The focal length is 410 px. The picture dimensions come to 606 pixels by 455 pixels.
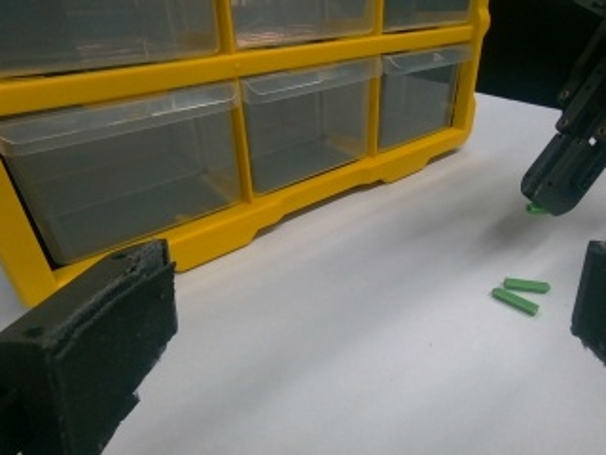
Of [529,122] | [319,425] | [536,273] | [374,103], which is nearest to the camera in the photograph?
[319,425]

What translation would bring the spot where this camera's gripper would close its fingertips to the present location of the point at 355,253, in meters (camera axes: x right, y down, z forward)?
(0.017, 0.010, 0.165)

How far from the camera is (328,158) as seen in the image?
32.4 centimetres

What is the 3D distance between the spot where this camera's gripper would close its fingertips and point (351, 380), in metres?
0.103

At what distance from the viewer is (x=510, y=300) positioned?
8.89 inches

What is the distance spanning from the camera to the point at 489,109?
53.7cm

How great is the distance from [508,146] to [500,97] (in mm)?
250

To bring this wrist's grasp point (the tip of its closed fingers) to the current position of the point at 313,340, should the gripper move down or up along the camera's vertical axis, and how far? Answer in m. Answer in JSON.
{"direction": "down", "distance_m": 0.051}

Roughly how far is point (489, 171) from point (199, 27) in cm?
28.3

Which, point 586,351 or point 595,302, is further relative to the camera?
point 586,351

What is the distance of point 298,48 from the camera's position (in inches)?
10.18

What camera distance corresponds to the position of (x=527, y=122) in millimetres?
488

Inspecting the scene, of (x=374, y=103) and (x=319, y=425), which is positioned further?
(x=374, y=103)

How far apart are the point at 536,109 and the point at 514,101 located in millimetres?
48

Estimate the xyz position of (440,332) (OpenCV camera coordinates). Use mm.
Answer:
(73, 56, 214)

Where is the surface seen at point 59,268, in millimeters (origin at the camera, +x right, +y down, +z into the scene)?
(-130, 22, 232)

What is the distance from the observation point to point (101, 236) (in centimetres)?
24.1

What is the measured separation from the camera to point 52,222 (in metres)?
0.221

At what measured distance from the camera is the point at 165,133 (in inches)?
9.32

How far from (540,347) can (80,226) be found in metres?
0.251

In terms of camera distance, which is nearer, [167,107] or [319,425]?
[319,425]

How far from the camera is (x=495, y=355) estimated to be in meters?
0.199

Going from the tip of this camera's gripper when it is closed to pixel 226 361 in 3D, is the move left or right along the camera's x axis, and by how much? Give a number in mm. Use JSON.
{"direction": "left", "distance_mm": 57}

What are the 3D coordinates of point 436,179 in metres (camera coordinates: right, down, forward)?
(0.122, -0.044, 0.365)

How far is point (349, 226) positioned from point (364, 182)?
0.181 feet

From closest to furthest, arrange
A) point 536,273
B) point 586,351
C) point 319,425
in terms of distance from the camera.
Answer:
point 319,425 < point 586,351 < point 536,273

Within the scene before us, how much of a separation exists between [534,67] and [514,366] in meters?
0.544
